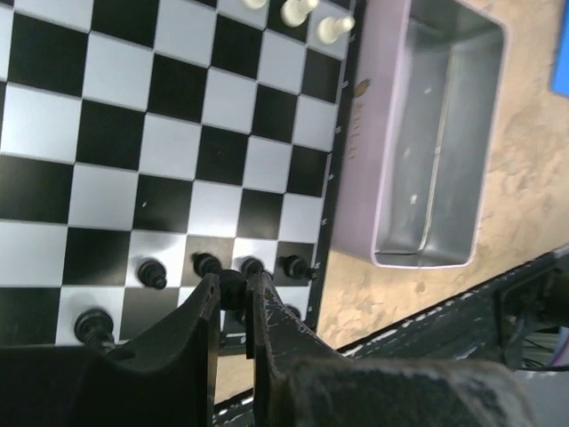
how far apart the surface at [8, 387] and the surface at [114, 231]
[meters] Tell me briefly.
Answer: The straight-line distance between the surface at [8, 387] and the surface at [114, 231] is 0.182 m.
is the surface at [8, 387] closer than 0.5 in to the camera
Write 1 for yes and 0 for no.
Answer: 0
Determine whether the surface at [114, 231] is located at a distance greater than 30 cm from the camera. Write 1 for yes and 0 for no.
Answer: 0
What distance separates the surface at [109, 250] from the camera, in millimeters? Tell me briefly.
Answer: The camera sees the surface at [109, 250] at a depth of 198 mm.
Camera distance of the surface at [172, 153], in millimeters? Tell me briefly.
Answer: In camera coordinates, the surface at [172, 153] has a depth of 209 mm.
